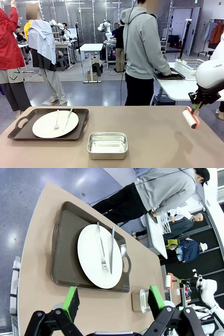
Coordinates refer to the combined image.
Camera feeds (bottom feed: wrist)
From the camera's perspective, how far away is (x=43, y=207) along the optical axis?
34.8 centimetres

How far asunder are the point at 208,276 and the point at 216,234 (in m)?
1.56

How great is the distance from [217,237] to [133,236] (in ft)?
10.91

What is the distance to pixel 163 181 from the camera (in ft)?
3.09

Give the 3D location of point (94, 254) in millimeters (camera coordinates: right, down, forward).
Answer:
(-63, 4, 469)

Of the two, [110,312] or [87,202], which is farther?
[87,202]

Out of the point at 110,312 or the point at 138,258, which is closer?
the point at 110,312

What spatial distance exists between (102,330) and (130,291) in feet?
0.90

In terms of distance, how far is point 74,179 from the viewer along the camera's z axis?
1.76 m

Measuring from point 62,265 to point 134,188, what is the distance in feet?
3.50

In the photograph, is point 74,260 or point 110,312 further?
point 110,312

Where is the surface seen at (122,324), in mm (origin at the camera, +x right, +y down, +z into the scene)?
(46, 312, 504)

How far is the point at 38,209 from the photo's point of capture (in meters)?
0.33

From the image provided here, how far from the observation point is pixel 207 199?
296.9 centimetres

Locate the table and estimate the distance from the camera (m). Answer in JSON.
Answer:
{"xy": [35, 273], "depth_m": 0.285}

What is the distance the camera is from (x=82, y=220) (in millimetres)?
472

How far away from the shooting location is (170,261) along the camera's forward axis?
3.46 meters

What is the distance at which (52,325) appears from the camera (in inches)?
3.56
